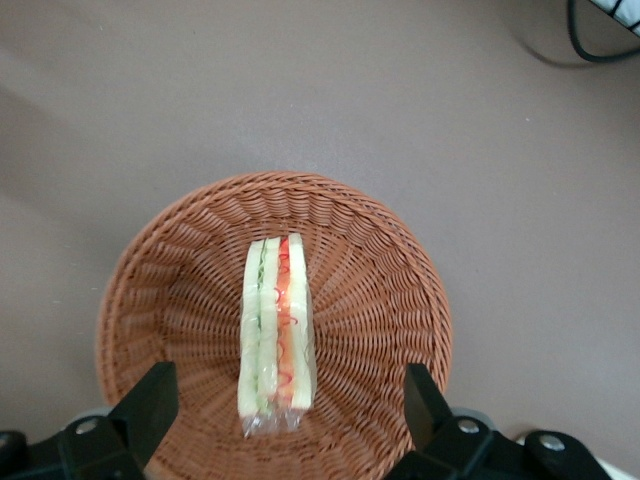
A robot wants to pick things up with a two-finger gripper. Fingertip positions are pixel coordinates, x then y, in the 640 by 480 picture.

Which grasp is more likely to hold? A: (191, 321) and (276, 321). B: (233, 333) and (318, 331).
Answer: B

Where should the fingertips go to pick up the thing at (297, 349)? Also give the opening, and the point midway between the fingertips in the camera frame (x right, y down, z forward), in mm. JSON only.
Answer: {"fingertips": [[228, 328], [324, 325]], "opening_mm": 71, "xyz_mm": [-34, 60, 286]}

